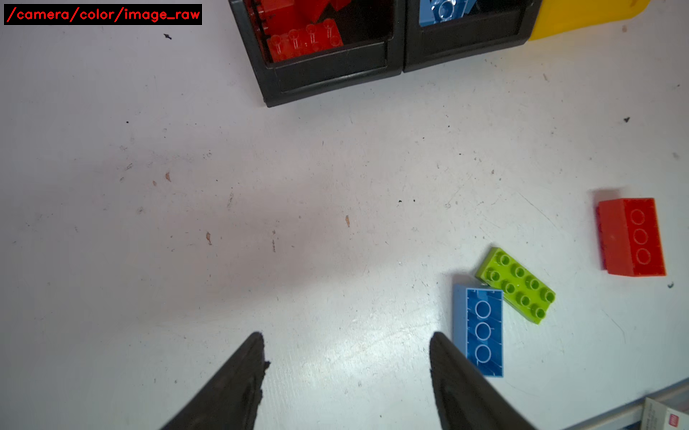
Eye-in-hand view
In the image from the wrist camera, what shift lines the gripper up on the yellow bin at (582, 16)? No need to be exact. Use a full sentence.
For a straight-on approach to the yellow bin at (582, 16), shift the end effector 22 centimetres right and 14 centimetres up.

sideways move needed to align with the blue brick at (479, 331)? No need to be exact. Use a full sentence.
In the left-right direction, the blue brick at (479, 331) is displaced from the claw by 11 centimetres right.

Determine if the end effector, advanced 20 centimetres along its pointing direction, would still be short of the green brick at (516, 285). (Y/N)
N

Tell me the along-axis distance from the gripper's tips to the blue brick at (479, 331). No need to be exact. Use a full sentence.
The forward offset of the blue brick at (479, 331) from the gripper's fingertips along the approach axis is 7 centimetres.

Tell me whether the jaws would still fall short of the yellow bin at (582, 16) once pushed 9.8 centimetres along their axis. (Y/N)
Y

